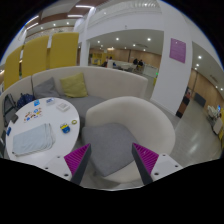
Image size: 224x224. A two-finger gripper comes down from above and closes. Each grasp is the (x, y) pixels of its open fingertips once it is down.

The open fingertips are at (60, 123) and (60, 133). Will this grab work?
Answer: No

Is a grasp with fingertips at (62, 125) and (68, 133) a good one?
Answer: Yes

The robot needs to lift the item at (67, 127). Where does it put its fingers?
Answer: [[59, 131], [71, 127]]

